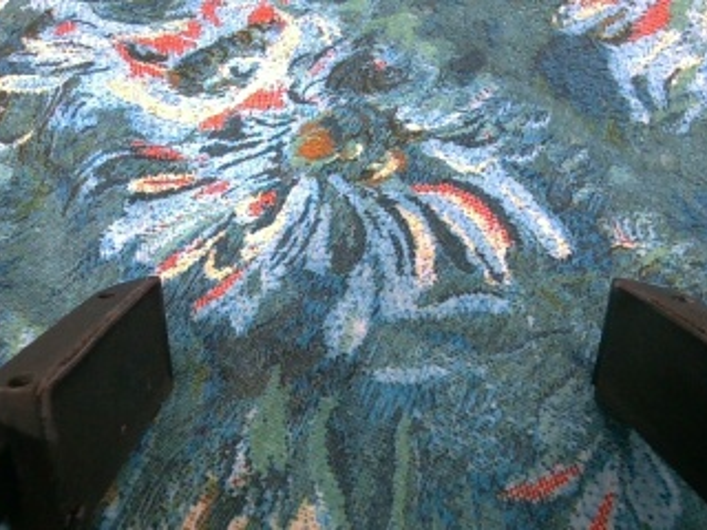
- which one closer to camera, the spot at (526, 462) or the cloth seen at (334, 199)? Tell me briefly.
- Should be the spot at (526, 462).
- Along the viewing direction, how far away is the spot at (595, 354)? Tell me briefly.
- Around 0.096 metres.
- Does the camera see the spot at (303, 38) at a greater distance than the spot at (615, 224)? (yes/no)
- Yes
